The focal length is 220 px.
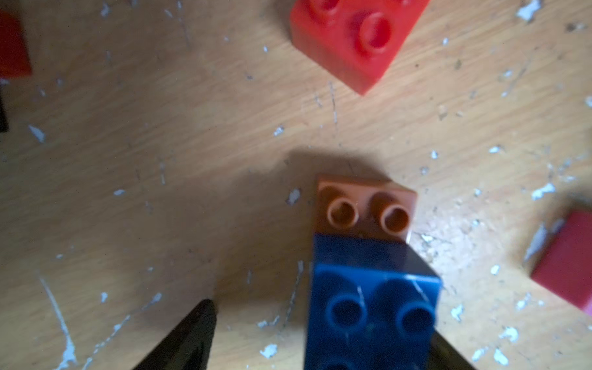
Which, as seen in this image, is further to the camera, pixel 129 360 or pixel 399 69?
pixel 129 360

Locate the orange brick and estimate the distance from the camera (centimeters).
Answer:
(366, 207), 7.1 centimeters

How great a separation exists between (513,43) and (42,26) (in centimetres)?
16.9

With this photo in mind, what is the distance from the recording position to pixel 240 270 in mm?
95

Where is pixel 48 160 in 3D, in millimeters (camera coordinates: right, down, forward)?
(-100, -9, 89)

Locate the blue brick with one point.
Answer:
(371, 308)

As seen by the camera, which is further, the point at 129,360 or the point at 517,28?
the point at 129,360

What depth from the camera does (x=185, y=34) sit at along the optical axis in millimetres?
80

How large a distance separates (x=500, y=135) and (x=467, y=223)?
34 millimetres

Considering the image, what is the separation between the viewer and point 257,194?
8.9cm

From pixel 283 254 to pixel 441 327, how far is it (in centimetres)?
7.7

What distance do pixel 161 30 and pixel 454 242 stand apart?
0.137m

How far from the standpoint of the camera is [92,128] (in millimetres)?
87

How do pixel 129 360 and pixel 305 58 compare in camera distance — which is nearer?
pixel 305 58

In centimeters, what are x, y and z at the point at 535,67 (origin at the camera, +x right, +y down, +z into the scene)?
(8.6, -4.0, 7.8)

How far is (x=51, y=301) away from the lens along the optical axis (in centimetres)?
10.0

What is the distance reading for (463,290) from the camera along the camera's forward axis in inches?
3.69

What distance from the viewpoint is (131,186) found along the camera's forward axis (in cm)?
9.0

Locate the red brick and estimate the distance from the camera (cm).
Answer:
[360,31], 5.7 cm

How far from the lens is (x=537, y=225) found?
8.8 cm
